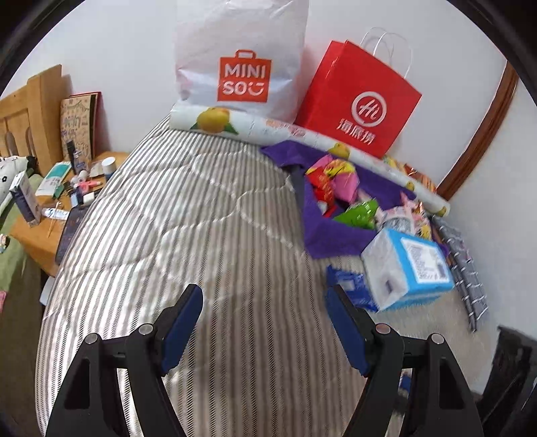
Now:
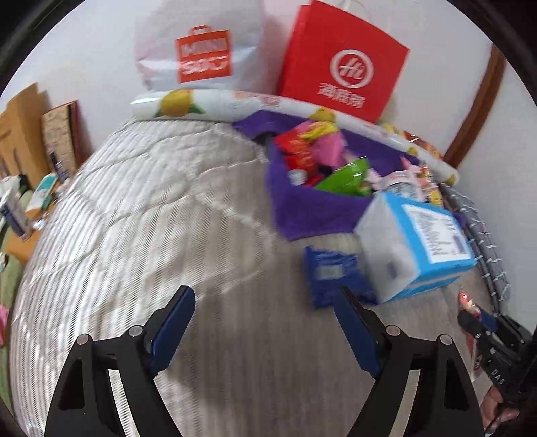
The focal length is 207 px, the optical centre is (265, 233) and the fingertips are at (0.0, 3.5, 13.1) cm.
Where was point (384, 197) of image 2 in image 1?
[387, 232]
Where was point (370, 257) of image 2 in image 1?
[372, 276]
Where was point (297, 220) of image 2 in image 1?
[322, 244]
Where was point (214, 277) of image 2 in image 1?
[263, 287]
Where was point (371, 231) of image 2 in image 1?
[374, 256]
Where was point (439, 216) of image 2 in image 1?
[428, 247]
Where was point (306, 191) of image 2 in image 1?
[329, 222]
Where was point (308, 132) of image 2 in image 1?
[329, 168]
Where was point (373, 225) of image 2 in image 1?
[376, 252]
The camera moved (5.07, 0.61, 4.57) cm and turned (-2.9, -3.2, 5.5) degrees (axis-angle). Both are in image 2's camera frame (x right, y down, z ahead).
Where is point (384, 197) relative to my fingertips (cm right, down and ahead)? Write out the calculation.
Match in image 1: (387, 232)
Lens distortion: too large to triangulate
Depth ≈ 16.3 cm
Right of the camera ≈ 10.9 cm
Down from the camera ≈ -3.2 cm
From the fingertips = (right, down, depth) − fingertips = (10.9, -3.2, 16.3) − (0.0, 3.5, 13.1) = (10.9, -6.7, 3.2) cm
If I closed now, would that point be between the fingertips? no
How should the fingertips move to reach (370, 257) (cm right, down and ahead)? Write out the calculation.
Match in image 1: (372, 276)
Lens distortion: too large to triangulate
Depth ≈ 18.1 cm
Right of the camera ≈ 10.2 cm
Down from the camera ≈ 2.4 cm
From the fingertips = (right, down, depth) − fingertips = (10.2, 2.4, 18.1) − (0.0, 3.5, 13.1) = (10.2, -1.1, 5.0) cm
If I closed now, would that point be between the fingertips? no
